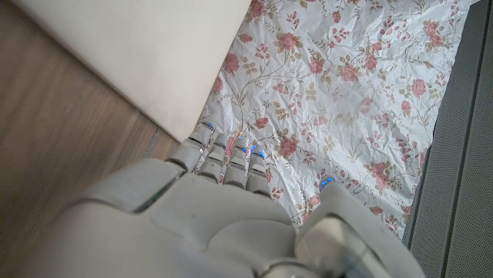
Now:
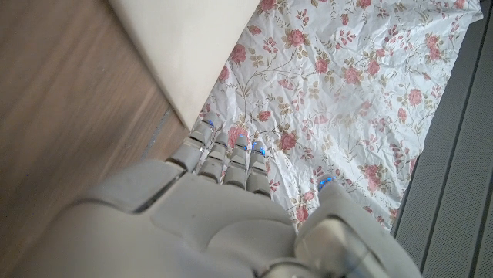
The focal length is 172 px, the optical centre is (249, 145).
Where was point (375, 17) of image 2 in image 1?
[368, 11]
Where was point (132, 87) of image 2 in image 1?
[108, 120]
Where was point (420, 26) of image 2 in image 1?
[417, 14]
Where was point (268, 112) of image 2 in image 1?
[265, 118]
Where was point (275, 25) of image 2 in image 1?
[266, 31]
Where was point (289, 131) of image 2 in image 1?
[288, 136]
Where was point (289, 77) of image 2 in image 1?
[284, 81]
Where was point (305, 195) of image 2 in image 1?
[310, 200]
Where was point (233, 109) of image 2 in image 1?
[230, 119]
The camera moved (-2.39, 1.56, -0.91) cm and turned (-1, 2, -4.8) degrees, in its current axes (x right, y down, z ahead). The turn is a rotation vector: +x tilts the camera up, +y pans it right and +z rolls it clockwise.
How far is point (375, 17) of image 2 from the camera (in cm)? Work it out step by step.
Same point in image 1: (368, 11)
Lens distortion: small, but non-square pixels can throw off triangulation
Estimated depth ≈ 63.8 cm
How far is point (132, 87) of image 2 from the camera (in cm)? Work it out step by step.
Same point in image 1: (108, 120)
Lens distortion: small, but non-square pixels can throw off triangulation
Estimated depth ≈ 16.9 cm
